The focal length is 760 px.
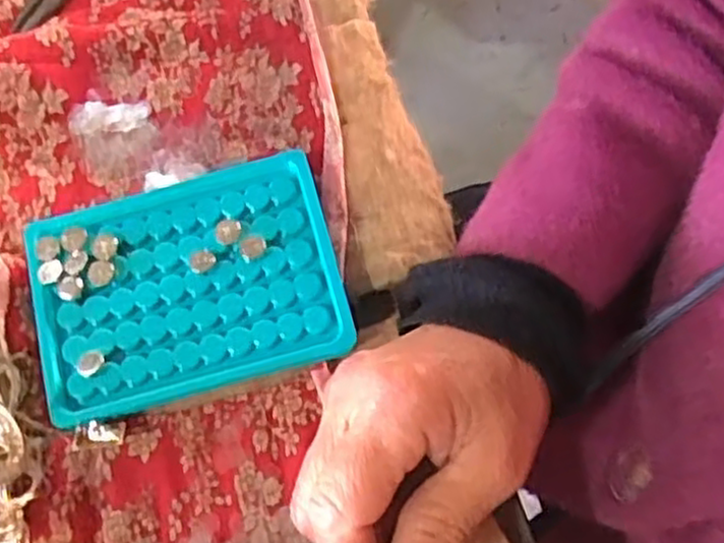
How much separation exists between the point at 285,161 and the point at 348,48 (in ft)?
0.27

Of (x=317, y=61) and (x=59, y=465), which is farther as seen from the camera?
(x=317, y=61)

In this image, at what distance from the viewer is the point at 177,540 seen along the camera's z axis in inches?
12.64

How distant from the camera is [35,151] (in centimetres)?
38.1

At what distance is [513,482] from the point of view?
272mm

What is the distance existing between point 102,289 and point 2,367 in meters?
0.06

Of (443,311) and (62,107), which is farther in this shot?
(62,107)

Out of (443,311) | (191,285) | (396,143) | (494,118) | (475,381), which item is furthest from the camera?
(494,118)

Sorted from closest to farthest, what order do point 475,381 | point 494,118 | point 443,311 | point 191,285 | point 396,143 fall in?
point 475,381
point 443,311
point 191,285
point 396,143
point 494,118

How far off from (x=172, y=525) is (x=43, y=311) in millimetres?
108

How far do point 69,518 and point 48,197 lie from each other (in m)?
0.15

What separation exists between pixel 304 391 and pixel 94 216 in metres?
0.12

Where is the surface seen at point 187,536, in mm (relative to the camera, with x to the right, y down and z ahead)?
(-74, 112, 321)

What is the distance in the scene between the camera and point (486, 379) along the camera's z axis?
270 mm

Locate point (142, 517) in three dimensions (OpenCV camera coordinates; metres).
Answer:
(-0.093, 0.104, 0.323)

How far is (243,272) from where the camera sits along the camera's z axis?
33.8 cm

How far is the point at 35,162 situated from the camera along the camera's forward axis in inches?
14.93

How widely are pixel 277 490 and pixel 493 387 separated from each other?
114 mm

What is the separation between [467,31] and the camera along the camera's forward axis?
1197mm

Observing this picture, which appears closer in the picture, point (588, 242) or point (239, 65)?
point (588, 242)

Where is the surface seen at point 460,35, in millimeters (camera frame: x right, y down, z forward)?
(154, -371, 1193)

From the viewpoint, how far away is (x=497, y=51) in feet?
3.88

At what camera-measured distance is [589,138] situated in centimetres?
32.5
